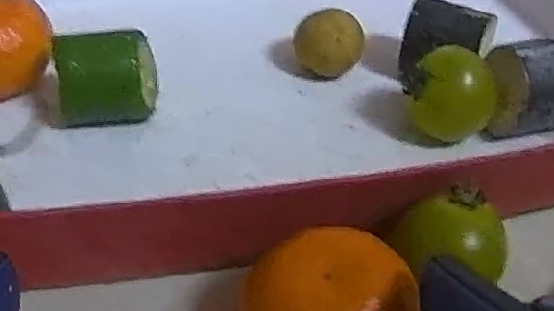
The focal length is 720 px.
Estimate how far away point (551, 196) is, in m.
0.217
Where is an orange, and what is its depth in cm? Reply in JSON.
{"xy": [329, 301], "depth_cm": 15.3}
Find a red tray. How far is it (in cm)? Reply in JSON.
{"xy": [68, 232], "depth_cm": 17.4}
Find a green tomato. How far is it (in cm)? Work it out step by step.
Pixel: (452, 93)
Edge pixels: (452, 45), (452, 143)
Span in the image = 143 − 45 = 98 px
True span ≈ 3.5 cm
Depth = focal length × true span / span in the image = 720 × 3.5 / 98 = 25.7 cm
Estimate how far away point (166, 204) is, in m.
0.174
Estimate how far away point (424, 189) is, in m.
0.190
